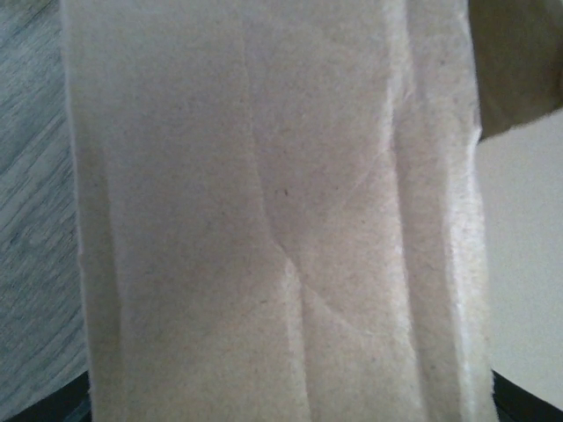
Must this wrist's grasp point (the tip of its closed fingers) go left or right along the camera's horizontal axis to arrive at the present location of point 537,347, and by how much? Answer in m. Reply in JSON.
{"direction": "right", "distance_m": 0.174}

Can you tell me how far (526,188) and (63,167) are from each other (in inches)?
12.90

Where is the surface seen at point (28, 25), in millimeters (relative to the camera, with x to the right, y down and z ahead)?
(-185, -136, 246)

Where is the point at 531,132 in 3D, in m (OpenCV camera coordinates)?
(0.177, -0.059, 0.245)

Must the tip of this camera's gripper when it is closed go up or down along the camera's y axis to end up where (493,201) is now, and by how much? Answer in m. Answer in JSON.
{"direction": "up", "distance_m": 0.043}

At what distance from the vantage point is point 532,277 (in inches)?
9.40

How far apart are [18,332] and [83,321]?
0.044 metres

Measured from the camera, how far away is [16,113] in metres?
0.242

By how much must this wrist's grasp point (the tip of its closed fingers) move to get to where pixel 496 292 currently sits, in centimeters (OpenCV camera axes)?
(14.7, 2.0, 14.3)

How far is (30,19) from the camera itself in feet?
0.809

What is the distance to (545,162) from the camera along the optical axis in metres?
0.244

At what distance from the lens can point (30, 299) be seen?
0.769 ft

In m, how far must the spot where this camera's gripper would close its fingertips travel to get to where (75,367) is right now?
0.210

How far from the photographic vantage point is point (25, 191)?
0.784ft

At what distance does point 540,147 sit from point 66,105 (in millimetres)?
340

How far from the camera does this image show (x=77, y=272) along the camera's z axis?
0.773 ft

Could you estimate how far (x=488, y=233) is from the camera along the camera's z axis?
0.240 m

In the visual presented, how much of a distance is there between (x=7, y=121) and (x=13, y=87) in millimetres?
25

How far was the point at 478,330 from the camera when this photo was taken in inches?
9.25

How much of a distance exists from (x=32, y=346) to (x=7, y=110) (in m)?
0.167

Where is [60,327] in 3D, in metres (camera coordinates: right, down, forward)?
(-0.154, 0.078, 0.233)

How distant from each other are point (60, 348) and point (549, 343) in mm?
336
